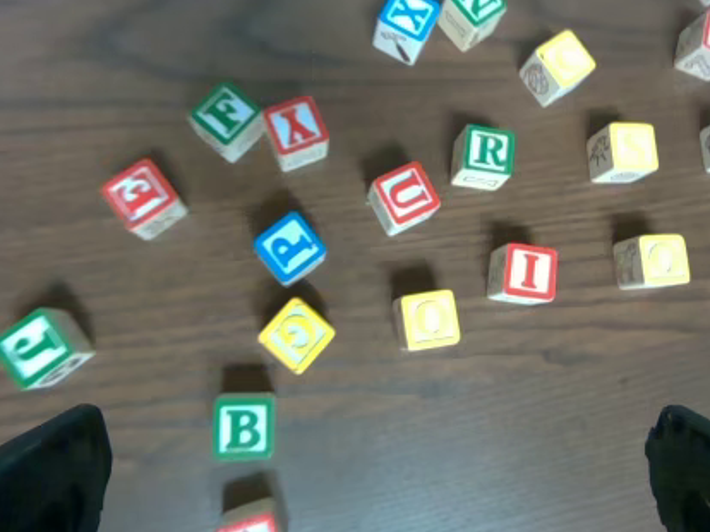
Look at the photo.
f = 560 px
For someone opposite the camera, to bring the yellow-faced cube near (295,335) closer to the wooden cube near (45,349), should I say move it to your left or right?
right

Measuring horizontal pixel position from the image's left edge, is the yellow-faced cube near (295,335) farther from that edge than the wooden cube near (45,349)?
yes

